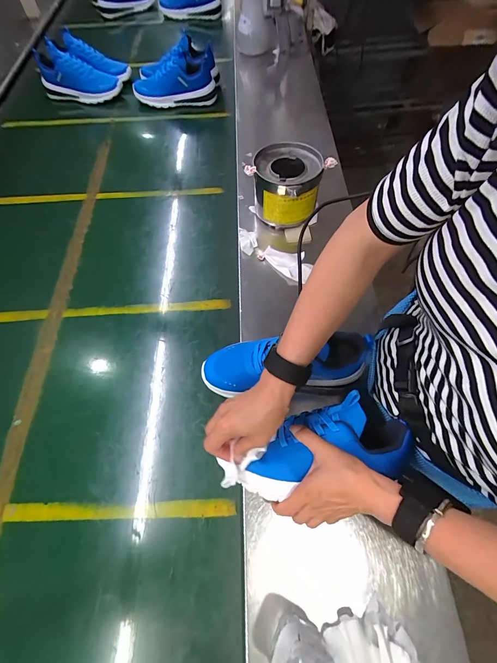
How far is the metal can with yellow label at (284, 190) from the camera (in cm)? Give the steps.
Endpoints: (288, 142), (288, 228)
True size ≈ 18.7 cm
Apparent size = 228 − 142 = 86 px
Focal length ≈ 310 px
Distance from the camera = focal length × true size / apparent size = 310 × 18.7 / 86 = 67.4 cm
